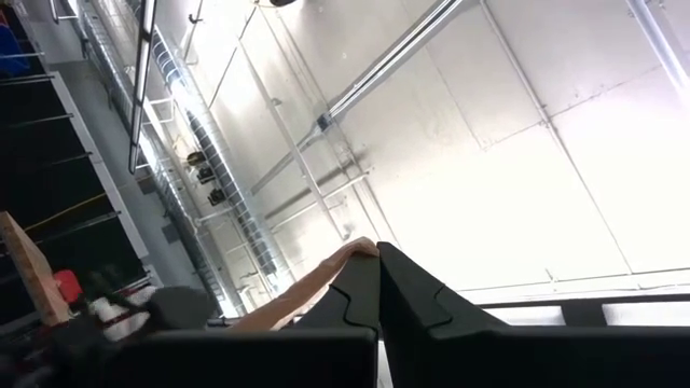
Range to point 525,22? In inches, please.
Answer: It's roughly 66.6 in from the lens.
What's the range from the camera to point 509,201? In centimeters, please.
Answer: About 209.7 cm from the camera.
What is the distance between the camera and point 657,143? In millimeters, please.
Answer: About 1503 mm from the camera.
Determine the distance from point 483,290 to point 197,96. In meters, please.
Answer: Looks like 3.978 m.
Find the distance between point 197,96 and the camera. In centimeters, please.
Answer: It's 442.3 cm away.
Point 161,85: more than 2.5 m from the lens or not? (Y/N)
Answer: Y.
